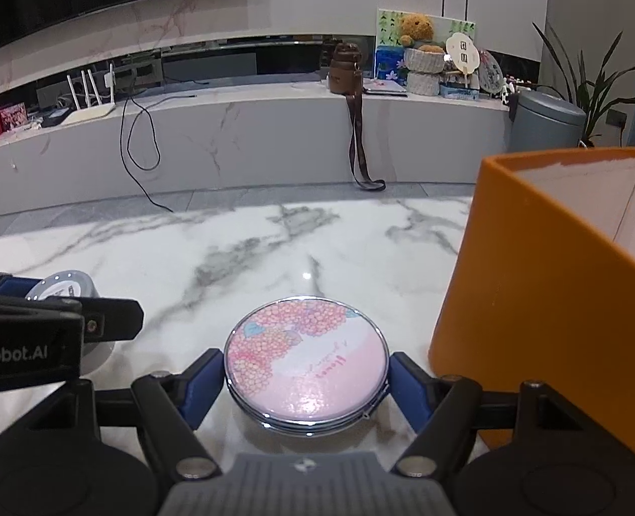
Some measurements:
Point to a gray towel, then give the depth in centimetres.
I don't see any gray towel in this image.
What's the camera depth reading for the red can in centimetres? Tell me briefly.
This photo doesn't show any red can.
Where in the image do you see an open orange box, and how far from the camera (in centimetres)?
column 580, row 283, 9.5 centimetres
